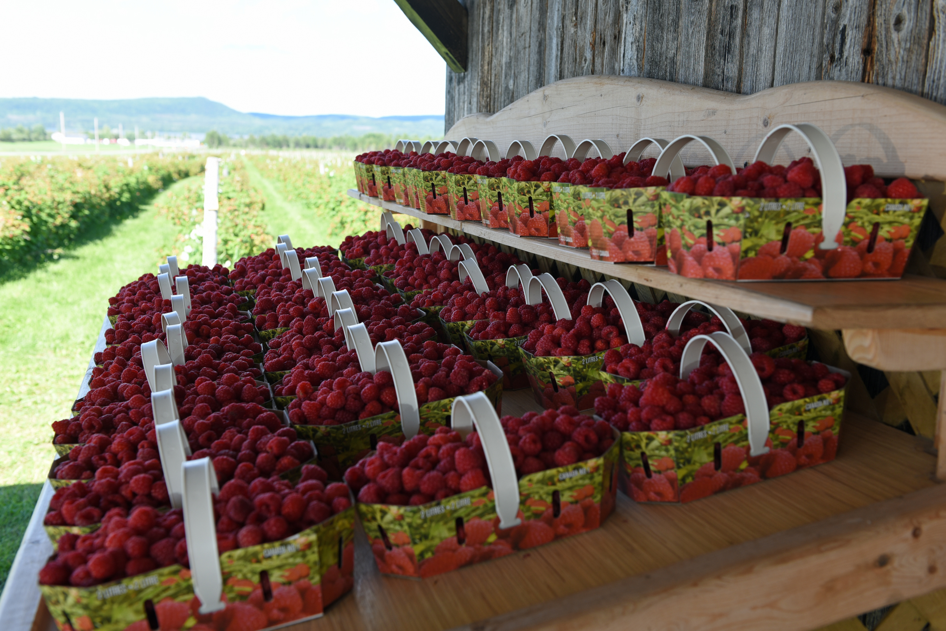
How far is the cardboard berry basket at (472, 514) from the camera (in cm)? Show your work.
Opposite edges: (369, 544), (616, 477)
Physical size ≈ 25.0 cm
Size in the image = √((616 − 369)² + (544 − 477)²) = 256 px
Focal length ≈ 1000 px
Distance = focal length × physical size ÷ size in the image = 1000 × 25.0 ÷ 256 = 97.7 cm
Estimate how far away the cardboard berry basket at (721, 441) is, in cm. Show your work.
Opposite edges: (621, 473), (841, 420)
Physical size ≈ 24.1 cm
Size in the image = √((841 − 621)² + (473 − 420)²) = 226 px
Distance = focal length × physical size ÷ size in the image = 1000 × 24.1 ÷ 226 = 106.6 cm
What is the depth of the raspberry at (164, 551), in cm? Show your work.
Opposite edges: (164, 537), (164, 566)
Physical size ≈ 2.3 cm
Size in the image = 566 − 537 = 29 px
Distance = focal length × physical size ÷ size in the image = 1000 × 2.3 ÷ 29 = 79.3 cm
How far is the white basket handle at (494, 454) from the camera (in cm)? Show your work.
Opposite edges: (458, 396), (520, 523)
Physical size ≈ 13.2 cm
Size in the image = √((520 − 458)² + (523 − 396)²) = 141 px
Distance = focal length × physical size ÷ size in the image = 1000 × 13.2 ÷ 141 = 93.6 cm
